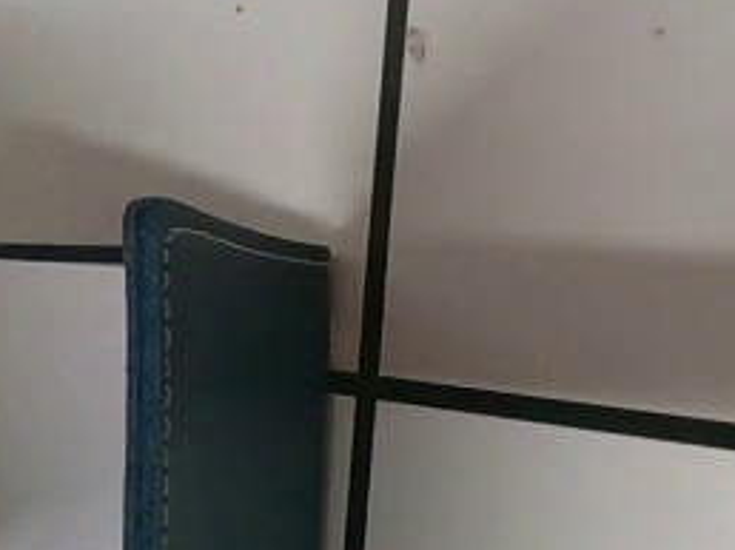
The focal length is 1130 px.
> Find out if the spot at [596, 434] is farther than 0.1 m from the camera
Yes.
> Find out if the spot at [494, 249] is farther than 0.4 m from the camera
No.
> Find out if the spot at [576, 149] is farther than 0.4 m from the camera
No.
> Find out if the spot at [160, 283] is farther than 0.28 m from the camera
No.
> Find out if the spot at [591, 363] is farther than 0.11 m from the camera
Yes.
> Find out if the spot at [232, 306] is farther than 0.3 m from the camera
No.
